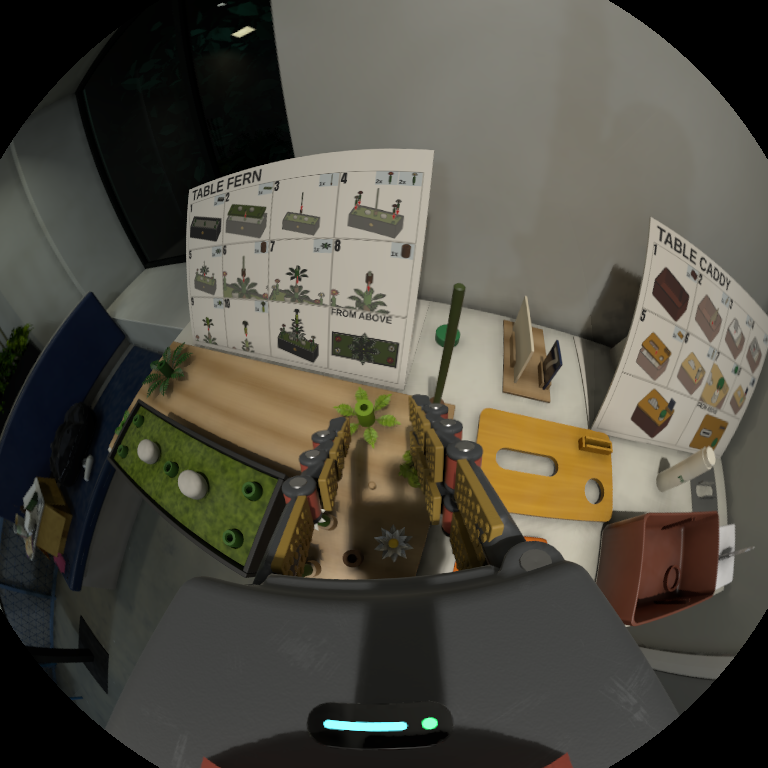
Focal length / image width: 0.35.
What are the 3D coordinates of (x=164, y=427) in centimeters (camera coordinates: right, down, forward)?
(-26.3, 5.2, 24.2)

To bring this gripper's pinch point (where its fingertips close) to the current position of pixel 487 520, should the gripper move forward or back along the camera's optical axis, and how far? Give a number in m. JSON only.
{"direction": "back", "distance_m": 0.104}

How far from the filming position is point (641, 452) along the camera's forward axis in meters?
0.267

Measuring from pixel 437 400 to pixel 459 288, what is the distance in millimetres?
136

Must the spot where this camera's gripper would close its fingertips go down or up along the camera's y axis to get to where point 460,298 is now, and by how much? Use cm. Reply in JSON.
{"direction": "up", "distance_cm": 9.0}

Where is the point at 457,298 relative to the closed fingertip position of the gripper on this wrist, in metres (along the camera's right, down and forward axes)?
(0.050, -0.090, -0.003)

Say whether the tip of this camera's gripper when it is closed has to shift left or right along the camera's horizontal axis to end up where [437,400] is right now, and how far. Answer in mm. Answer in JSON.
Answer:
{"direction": "right", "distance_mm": 57}

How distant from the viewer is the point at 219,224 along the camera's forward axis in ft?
1.032

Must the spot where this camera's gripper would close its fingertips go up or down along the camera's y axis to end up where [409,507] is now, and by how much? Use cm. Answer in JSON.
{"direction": "down", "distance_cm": 9.5}

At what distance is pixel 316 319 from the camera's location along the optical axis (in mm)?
341

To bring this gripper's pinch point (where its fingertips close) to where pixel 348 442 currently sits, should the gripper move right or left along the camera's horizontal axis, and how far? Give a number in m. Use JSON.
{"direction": "left", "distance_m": 0.021}

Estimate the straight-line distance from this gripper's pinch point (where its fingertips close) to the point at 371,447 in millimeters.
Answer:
143

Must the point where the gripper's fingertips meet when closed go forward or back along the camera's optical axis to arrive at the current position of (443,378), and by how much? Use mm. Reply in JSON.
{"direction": "forward", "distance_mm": 71}

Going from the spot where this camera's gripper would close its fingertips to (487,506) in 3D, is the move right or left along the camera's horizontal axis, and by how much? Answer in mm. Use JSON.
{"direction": "right", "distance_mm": 31}

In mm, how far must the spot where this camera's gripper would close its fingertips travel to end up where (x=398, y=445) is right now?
143

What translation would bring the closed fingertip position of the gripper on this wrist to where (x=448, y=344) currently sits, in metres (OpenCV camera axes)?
(0.052, -0.065, 0.034)

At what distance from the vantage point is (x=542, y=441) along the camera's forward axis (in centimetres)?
28.8

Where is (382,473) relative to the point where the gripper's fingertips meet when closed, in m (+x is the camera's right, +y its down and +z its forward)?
(0.001, 0.064, 0.119)
